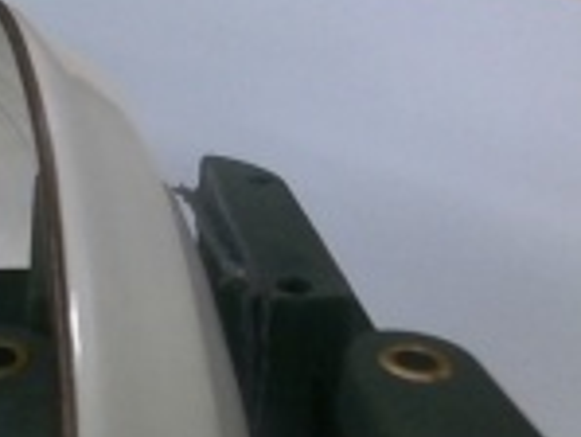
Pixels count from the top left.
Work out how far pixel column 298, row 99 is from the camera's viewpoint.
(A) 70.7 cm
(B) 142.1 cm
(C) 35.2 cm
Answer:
(C)
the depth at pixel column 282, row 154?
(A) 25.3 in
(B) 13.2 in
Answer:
(B)
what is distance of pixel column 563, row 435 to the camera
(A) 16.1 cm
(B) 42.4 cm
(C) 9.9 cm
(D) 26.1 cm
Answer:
(D)
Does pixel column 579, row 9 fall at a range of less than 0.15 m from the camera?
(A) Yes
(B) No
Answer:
(B)
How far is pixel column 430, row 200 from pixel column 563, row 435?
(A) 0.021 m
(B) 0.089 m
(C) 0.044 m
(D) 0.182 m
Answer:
(B)
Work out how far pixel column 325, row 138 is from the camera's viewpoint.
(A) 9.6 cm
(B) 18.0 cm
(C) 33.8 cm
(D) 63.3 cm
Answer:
(C)
